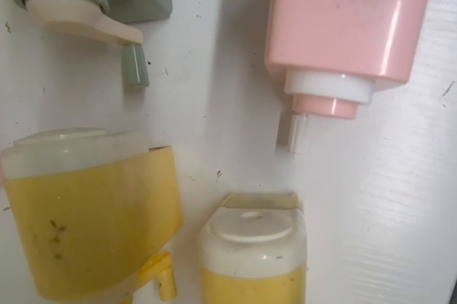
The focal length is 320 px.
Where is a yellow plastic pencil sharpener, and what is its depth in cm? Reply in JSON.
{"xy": [252, 298], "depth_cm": 11.6}
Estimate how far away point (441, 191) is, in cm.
18.7
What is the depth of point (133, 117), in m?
0.19
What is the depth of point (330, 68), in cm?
10.8
